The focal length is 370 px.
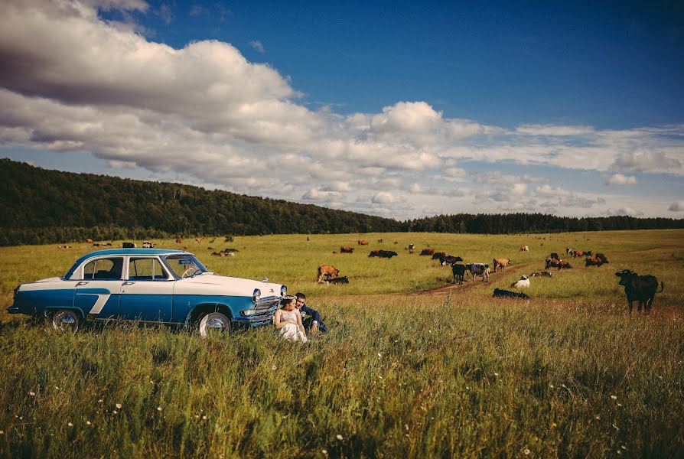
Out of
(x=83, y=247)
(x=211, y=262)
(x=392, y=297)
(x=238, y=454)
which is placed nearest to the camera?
(x=238, y=454)

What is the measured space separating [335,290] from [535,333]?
14.3m

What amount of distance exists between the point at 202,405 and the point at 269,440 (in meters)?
1.14

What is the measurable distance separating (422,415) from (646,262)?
43515mm

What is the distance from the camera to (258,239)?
69.4m

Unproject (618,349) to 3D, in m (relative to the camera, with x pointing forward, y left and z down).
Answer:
(7.68, -5.76, 2.51)

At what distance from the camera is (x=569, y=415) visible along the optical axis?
4.85 meters

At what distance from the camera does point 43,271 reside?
28.8 metres

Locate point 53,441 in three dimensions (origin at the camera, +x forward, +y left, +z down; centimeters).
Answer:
(369, 289, 213)

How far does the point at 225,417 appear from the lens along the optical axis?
424cm

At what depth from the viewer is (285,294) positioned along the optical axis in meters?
9.41

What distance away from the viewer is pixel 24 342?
716 centimetres

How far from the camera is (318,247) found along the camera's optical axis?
54938mm

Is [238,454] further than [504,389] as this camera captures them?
No

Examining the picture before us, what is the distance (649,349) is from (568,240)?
6832cm

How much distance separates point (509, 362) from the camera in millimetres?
6512

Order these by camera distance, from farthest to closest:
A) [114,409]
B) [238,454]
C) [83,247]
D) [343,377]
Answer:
[83,247] > [343,377] > [114,409] > [238,454]

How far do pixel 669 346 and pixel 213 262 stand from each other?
35.9 meters

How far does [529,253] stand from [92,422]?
53.2 metres

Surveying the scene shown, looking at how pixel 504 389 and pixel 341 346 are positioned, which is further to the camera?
pixel 341 346

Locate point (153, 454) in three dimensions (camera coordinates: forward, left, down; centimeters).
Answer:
(365, 187, 223)

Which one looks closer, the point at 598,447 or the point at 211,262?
the point at 598,447

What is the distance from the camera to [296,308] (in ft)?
28.7
